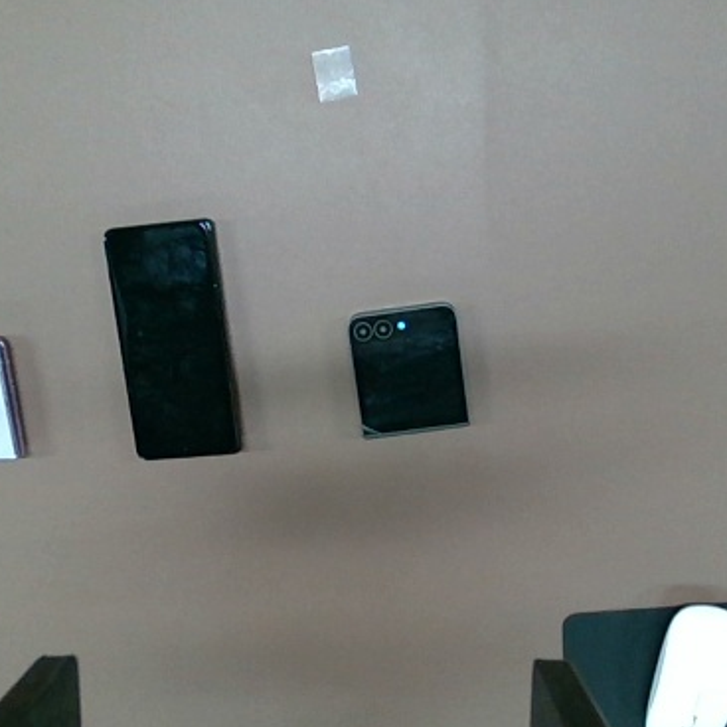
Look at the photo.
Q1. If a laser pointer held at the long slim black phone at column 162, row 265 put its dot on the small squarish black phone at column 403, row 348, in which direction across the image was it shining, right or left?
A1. right

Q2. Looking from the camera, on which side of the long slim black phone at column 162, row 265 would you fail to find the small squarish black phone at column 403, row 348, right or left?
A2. left

